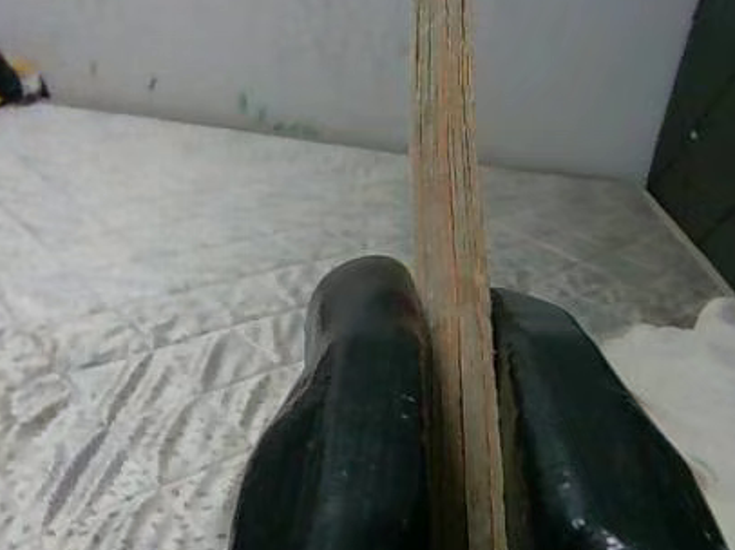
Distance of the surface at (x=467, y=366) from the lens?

3.1 inches

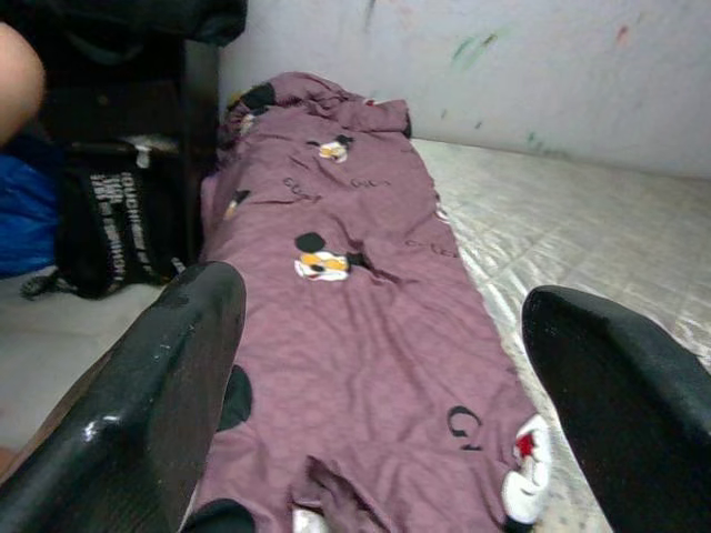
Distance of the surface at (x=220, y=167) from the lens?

48.5 inches

